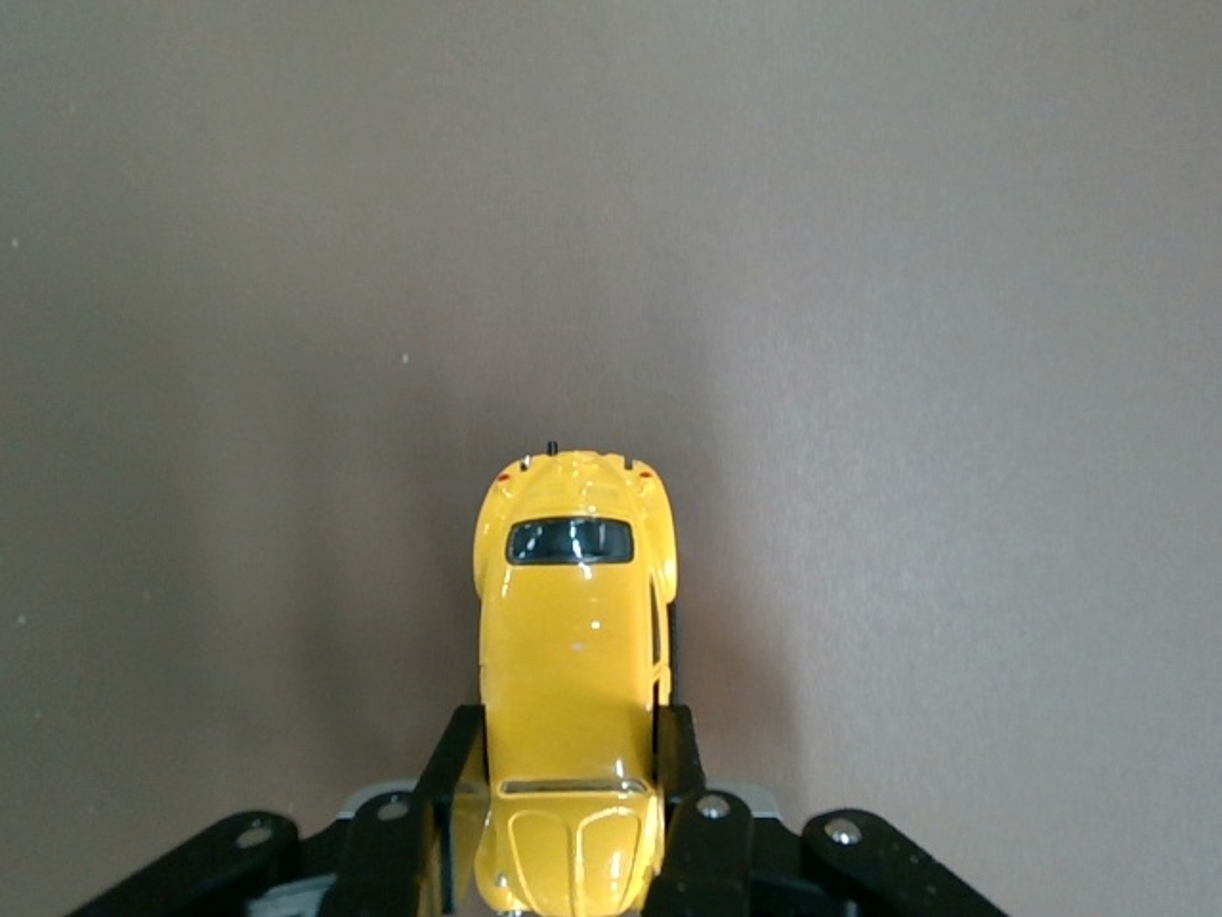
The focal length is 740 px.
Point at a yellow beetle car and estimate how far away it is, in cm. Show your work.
Pixel: (575, 530)
Opposite edges: (482, 680), (671, 680)
Apparent size = 671 - 482 = 189 px
Physical size ~ 3.9 cm
Distance from the camera = focal length * physical size / apparent size = 740 * 3.9 / 189 = 15.3 cm
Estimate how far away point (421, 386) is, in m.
0.190
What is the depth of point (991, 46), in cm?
18.0
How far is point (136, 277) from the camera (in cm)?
19.9
